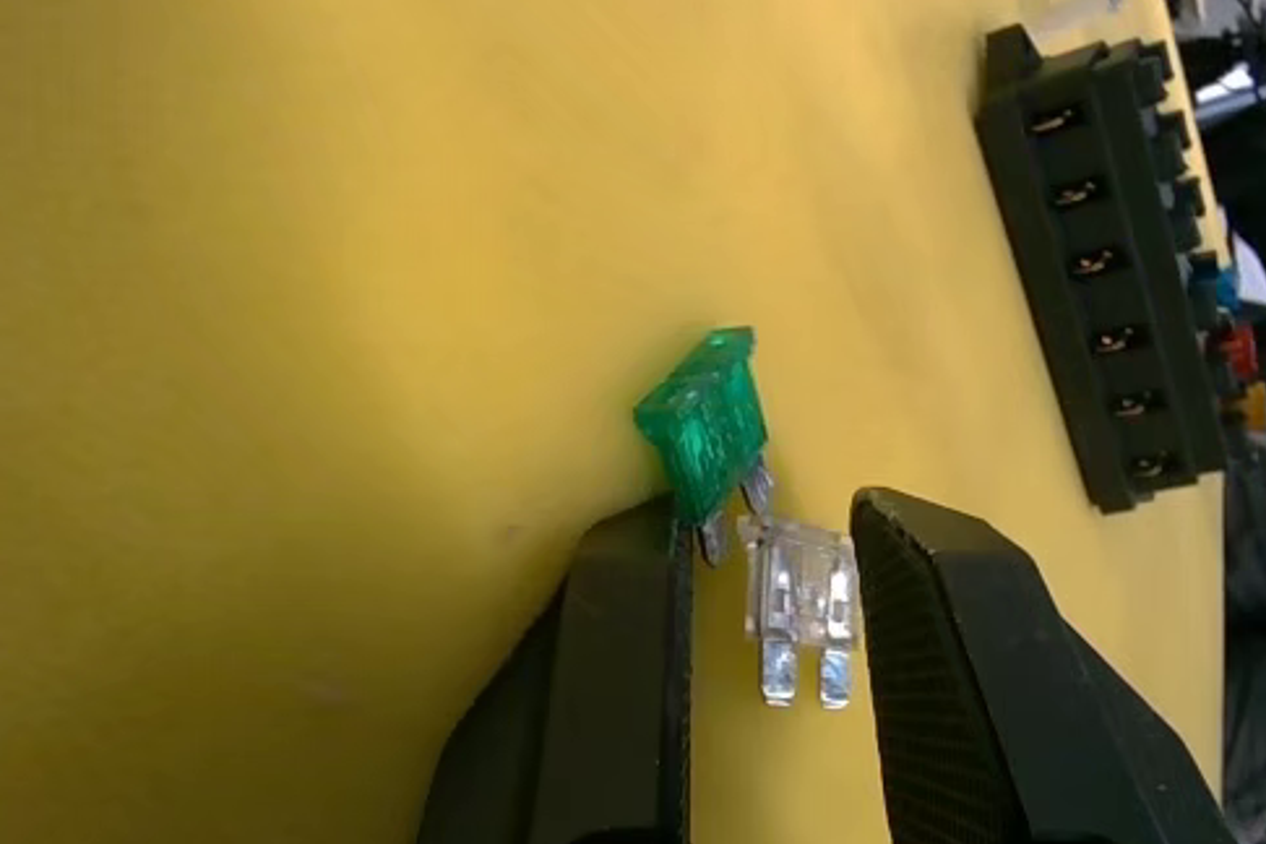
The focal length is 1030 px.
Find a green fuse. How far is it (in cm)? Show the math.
Position in the image: (707, 412)
Opposite edges: (691, 350), (718, 562)
Size in the image = √((718 - 691)² + (562 - 350)²) = 214 px
Physical size ≈ 2.1 cm
Depth = focal length · physical size / size in the image = 1030 · 2.1 / 214 = 10.1 cm
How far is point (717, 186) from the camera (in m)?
0.118
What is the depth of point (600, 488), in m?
0.090
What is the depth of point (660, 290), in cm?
10.4
